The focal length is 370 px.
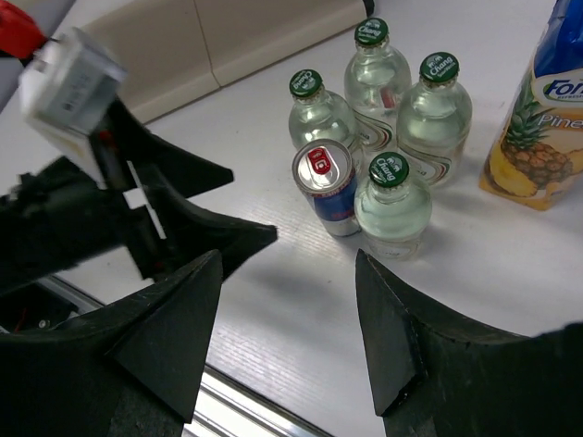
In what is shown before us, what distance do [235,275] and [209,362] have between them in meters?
0.10

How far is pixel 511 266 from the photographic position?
356 millimetres

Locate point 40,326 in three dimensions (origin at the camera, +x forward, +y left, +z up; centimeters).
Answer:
(48.3, 33.1, -14.2)

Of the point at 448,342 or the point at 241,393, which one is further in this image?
the point at 241,393

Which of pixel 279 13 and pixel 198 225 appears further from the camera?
pixel 279 13

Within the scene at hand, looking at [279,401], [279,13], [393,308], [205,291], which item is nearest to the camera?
[393,308]

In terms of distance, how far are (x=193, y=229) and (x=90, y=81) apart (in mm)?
96

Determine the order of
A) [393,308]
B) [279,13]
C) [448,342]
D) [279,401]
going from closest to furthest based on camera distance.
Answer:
[448,342] < [393,308] < [279,401] < [279,13]

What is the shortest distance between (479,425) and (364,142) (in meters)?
0.38

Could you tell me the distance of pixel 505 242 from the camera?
36.4 cm

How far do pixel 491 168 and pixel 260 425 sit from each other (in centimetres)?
34.8

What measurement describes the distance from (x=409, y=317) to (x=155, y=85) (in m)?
0.57

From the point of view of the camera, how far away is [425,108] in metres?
0.29

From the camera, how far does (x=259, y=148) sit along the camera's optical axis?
488mm

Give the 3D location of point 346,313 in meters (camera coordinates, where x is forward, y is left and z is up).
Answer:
(0.389, -0.059, -0.101)

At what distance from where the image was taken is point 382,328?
0.10 m

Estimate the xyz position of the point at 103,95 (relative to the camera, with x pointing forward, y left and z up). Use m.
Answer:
(0.180, 0.093, 0.061)

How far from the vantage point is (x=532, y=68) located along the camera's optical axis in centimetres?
22.9

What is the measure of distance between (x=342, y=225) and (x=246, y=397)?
21.2 centimetres

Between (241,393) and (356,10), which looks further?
(356,10)

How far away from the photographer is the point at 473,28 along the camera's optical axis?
452 millimetres

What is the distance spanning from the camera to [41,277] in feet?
0.75

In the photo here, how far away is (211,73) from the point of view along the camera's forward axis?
524 mm
